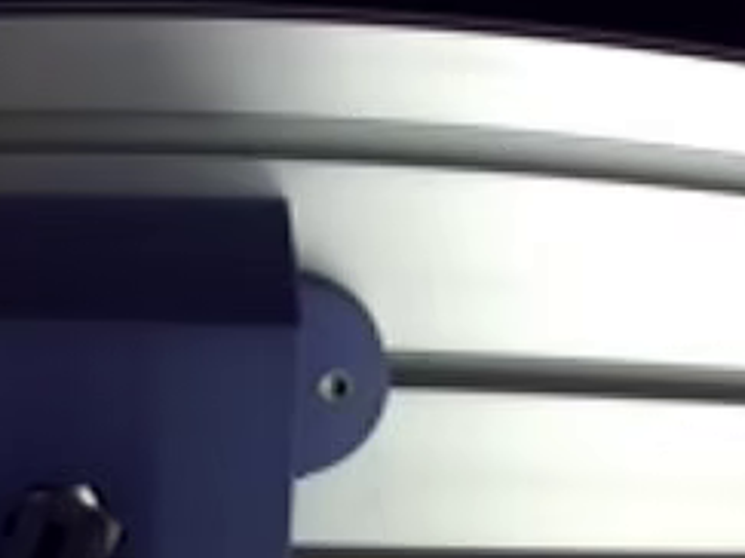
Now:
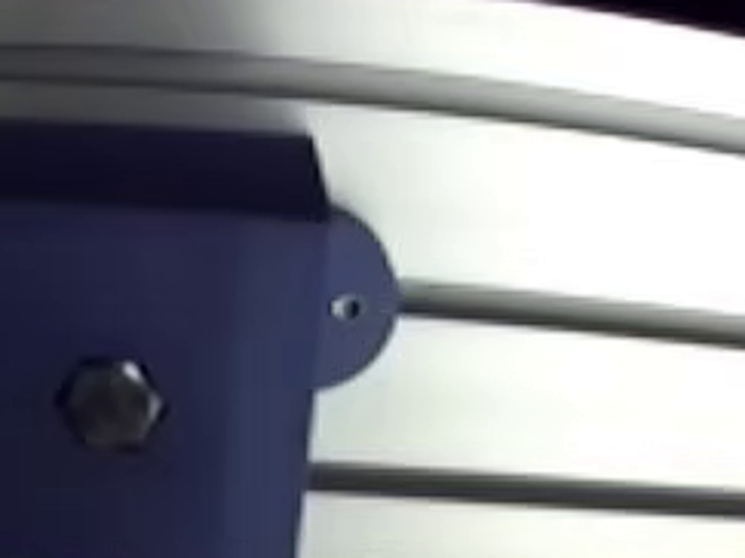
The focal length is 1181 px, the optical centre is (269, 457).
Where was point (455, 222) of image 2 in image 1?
[448, 286]
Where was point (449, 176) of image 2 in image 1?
[440, 235]
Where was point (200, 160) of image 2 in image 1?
[159, 241]
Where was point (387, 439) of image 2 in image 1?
[381, 519]
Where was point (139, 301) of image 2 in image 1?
[89, 417]
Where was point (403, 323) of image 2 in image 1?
[396, 396]
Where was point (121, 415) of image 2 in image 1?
[77, 540]
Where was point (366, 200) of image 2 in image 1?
[348, 267]
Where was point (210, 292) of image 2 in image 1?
[167, 405]
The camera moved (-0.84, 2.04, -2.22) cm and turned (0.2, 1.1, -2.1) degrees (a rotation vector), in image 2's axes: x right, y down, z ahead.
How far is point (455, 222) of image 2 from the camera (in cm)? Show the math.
In image 1: (448, 286)
Lens distortion: small
With the camera's turn undone = (448, 286) rotated by (-0.2, -1.1, 2.1) degrees = (431, 297)
Shift in y = 297 - 222 = 75 px
Pixels from centre = 297 - 457 = -160 px
Depth = (focal length · move down - pixels from centre · move ahead) / shift = (1181 · 2.04 - (-160) · (-2.22)) / 75 = (2409.24 - 355.2) / 75 = 2054.04 / 75 = 27.4 cm
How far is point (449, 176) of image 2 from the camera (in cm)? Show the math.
In image 1: (440, 235)
Lens distortion: too large to triangulate
Depth ≈ 26.3 cm
